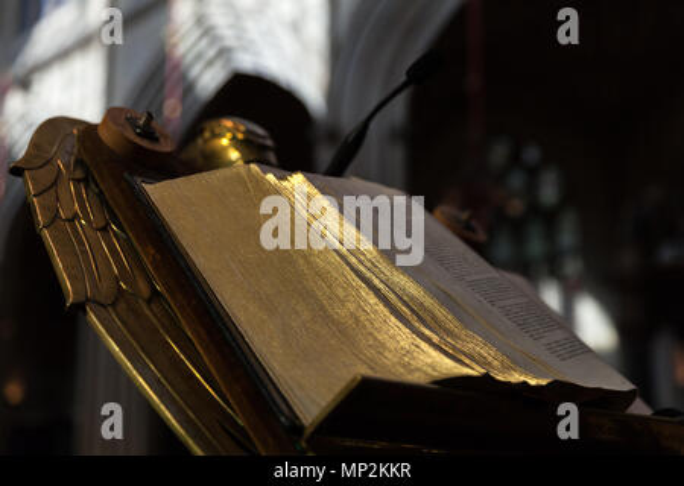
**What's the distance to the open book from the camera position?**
1.13 m

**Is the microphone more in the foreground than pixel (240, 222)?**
no

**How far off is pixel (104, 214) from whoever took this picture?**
1.27 m

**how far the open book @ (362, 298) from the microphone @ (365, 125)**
0.40 m

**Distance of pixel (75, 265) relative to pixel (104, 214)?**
0.06 m

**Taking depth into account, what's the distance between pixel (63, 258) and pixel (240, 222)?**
0.18 m

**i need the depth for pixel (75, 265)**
1.24 m

